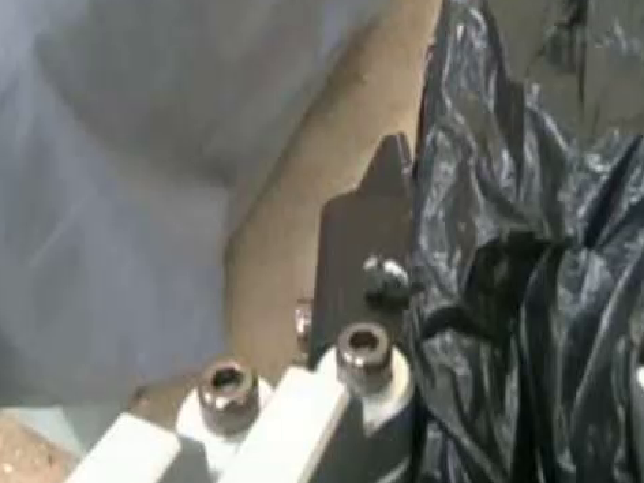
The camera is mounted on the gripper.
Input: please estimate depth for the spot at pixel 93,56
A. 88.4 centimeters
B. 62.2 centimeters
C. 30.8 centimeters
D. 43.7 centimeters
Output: C
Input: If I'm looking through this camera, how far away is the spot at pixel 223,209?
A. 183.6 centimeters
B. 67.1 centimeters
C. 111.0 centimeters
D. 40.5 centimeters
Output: D
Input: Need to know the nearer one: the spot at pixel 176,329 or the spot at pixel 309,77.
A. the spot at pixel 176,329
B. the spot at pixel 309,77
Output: A
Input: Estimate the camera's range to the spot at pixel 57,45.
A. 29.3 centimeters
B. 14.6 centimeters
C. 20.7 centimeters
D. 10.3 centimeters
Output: A
